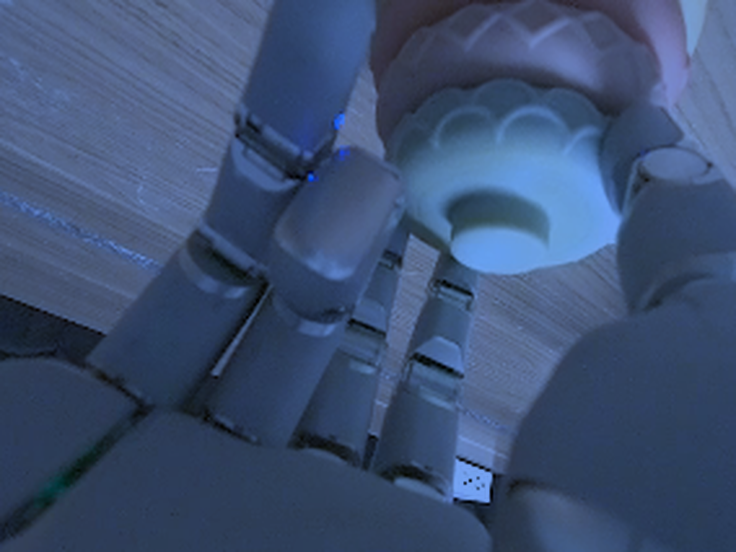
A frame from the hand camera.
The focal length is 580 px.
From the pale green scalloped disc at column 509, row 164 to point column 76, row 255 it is 16 inches.
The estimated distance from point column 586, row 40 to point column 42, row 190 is 13 inches.
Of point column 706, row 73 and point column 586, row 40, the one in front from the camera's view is point column 586, row 40.
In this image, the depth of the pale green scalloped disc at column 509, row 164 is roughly 5 inches.
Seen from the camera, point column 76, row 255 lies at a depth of 17 inches.
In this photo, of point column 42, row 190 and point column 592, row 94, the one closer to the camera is point column 592, row 94.
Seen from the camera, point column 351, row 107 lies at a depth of 9 inches.
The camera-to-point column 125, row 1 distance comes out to 8 inches.
